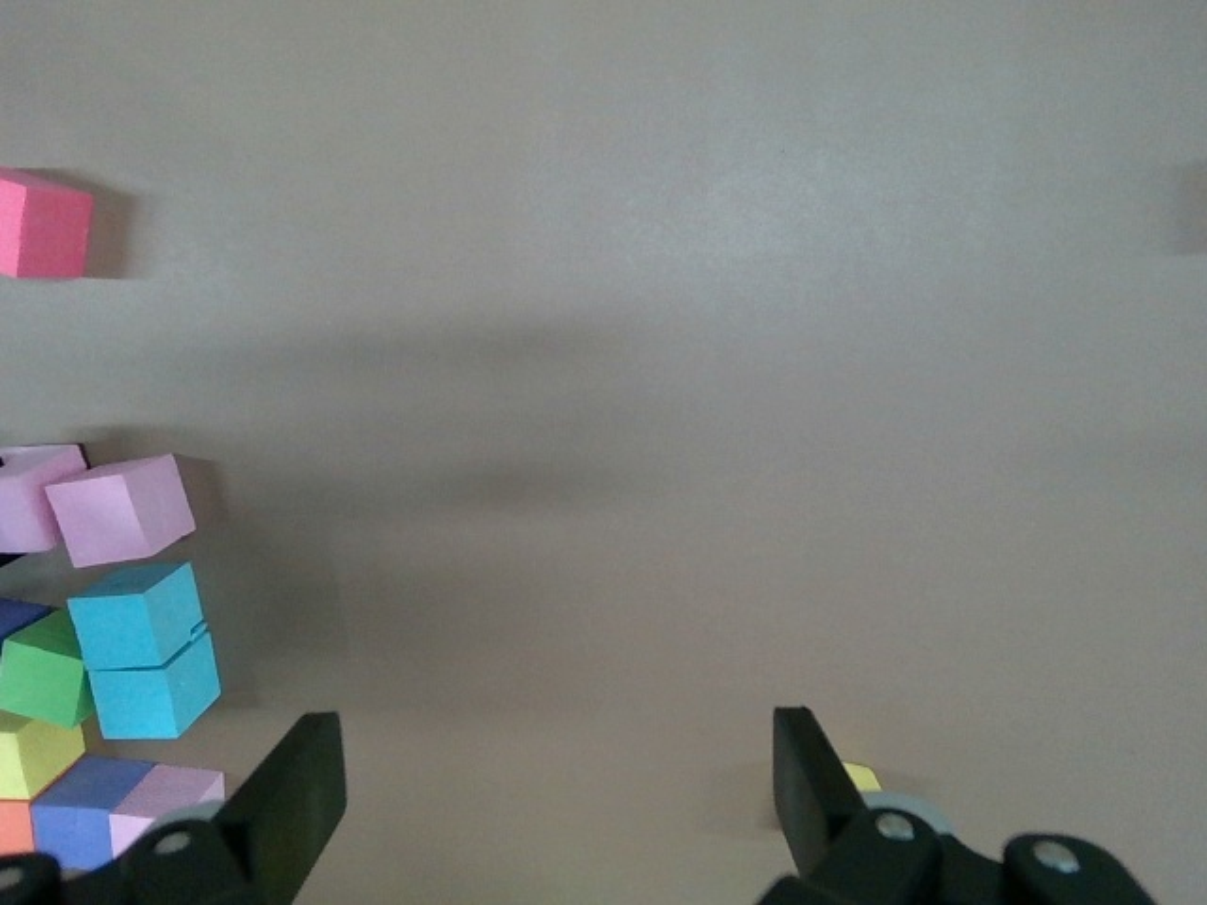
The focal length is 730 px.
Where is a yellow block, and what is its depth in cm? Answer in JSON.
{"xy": [40, 749], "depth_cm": 57.8}
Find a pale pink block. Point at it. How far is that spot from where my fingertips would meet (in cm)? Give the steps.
Where the fingertips would meet: at (560, 721), depth ≈ 16.4 cm
Pale pink block: at (27, 466), depth ≈ 51.9 cm
Forward = object depth − fingertip depth = 51.9 − 16.4 = 35.5 cm
Right of the fingertips ≈ -40.6 cm
Down from the fingertips ≈ -5.2 cm
Total distance = √(forward² + right² + down²) = √(35.5² + (-40.6)² + (-5.2)²) = 54.2 cm
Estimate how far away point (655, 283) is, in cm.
51.8
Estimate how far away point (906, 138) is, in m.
0.489
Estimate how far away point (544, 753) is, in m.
0.615
